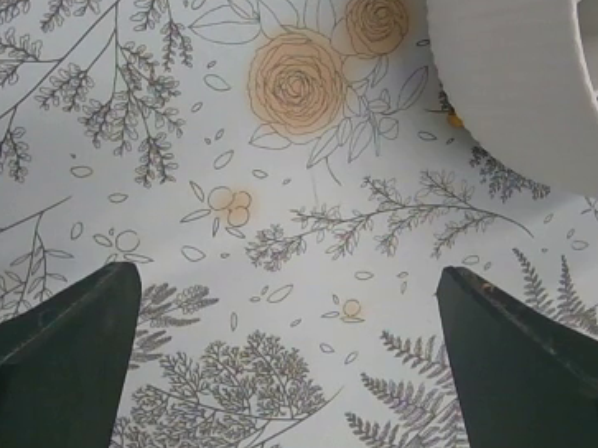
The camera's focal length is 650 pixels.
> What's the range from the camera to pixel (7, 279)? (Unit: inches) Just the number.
8.6
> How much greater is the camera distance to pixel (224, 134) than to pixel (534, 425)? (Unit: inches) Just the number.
5.6
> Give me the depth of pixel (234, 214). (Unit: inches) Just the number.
9.5
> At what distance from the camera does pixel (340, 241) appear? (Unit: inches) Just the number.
10.2
